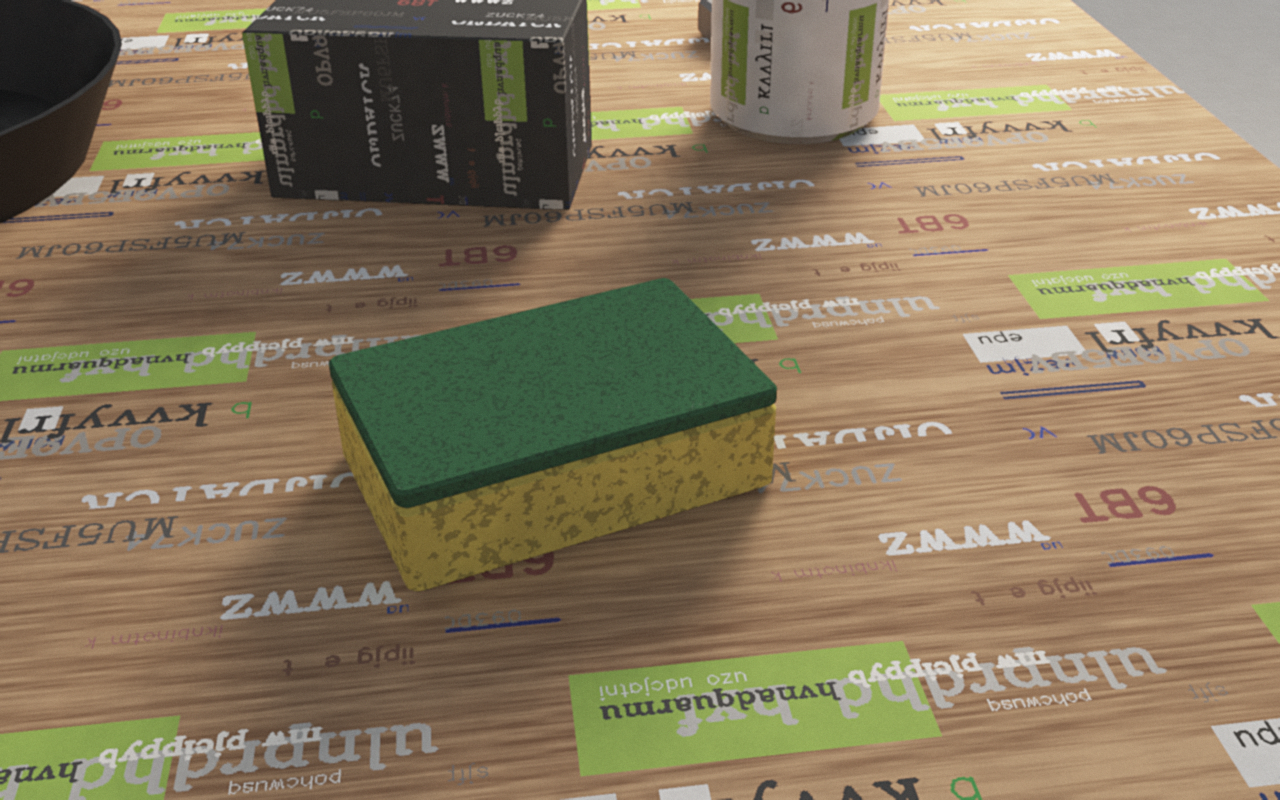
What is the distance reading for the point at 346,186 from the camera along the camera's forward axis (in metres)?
0.560

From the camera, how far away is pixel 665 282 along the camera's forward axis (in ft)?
1.419

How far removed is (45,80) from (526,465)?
427mm

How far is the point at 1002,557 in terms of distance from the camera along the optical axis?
37.5cm

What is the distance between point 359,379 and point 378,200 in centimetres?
19.3

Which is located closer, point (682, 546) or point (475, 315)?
point (682, 546)

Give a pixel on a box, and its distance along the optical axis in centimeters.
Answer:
[423,100], 53.5 centimeters

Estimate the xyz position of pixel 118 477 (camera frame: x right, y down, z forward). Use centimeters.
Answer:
(-15.8, 2.3, 40.9)

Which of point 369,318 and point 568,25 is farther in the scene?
point 568,25

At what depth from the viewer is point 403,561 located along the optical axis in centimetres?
35.9

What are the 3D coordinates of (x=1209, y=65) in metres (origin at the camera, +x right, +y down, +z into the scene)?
(1.320, -0.775, 3.128)

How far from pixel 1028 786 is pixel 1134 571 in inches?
3.41

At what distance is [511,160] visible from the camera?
1.789 ft

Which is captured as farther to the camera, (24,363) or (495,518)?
(24,363)

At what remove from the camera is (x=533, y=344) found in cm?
40.2

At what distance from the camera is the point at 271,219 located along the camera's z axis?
55.2cm

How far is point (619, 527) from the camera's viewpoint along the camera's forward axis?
15.06 inches

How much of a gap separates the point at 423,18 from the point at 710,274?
6.15 inches
